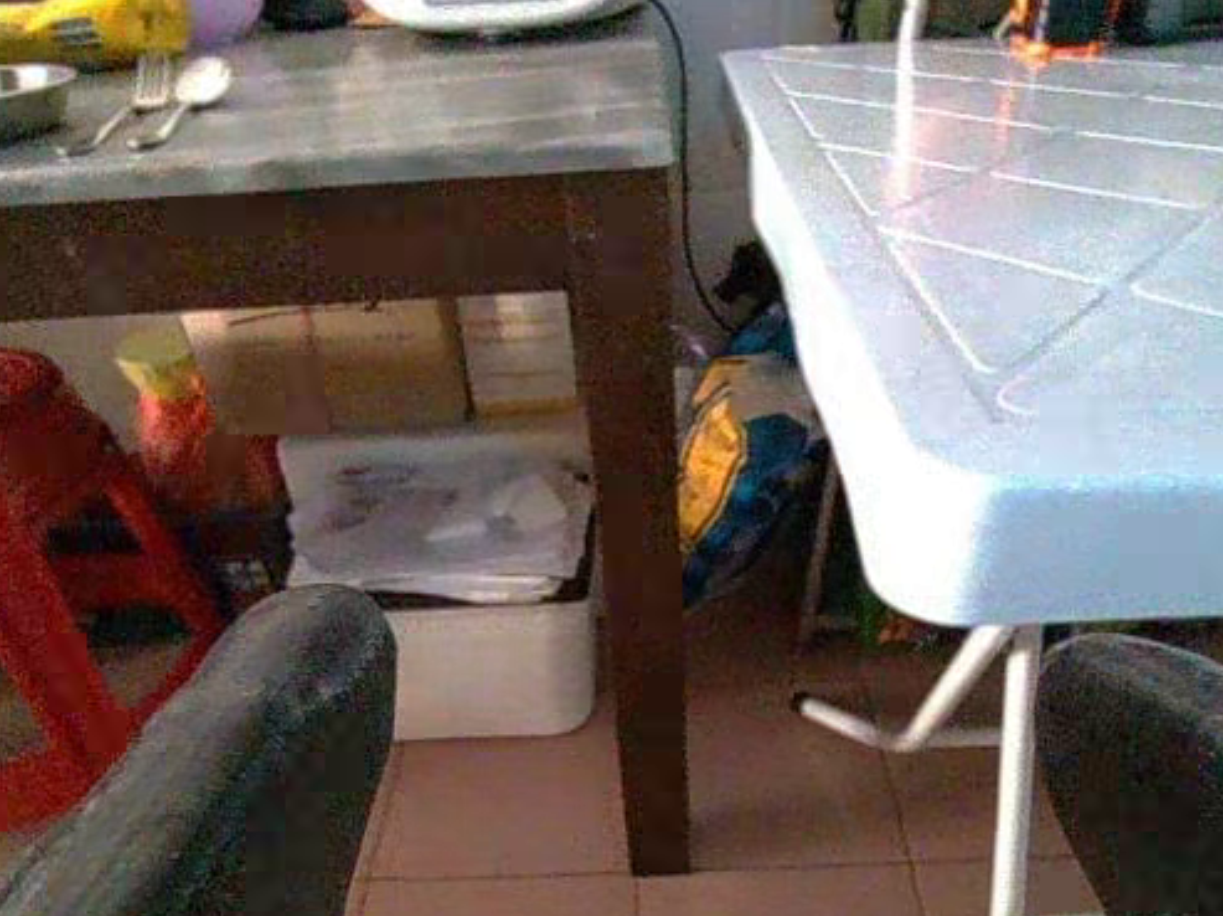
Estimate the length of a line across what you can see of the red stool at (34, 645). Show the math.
Physical size ≈ 47.3 cm
Edges: (34, 356), (34, 820)
Size in the image = 820 - 356 = 464 px
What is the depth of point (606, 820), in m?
1.09
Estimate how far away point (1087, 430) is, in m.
0.26
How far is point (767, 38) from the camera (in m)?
1.15
